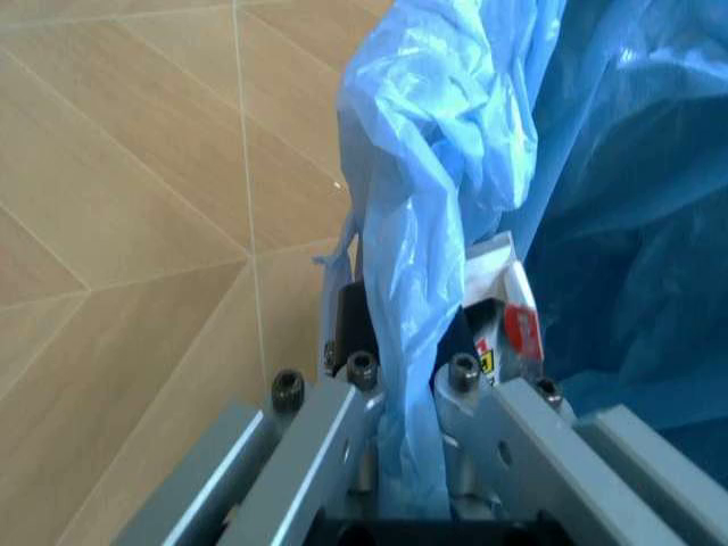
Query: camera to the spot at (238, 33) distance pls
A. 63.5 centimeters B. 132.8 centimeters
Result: A. 63.5 centimeters
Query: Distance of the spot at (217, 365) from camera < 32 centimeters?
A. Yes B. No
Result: B. No
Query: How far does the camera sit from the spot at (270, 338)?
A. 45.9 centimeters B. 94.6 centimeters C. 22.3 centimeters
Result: A. 45.9 centimeters
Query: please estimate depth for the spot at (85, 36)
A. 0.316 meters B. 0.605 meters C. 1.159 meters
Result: B. 0.605 meters
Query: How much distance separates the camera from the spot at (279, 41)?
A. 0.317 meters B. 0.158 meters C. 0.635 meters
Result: C. 0.635 meters
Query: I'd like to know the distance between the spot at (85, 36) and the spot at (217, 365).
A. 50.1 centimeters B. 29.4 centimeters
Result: A. 50.1 centimeters
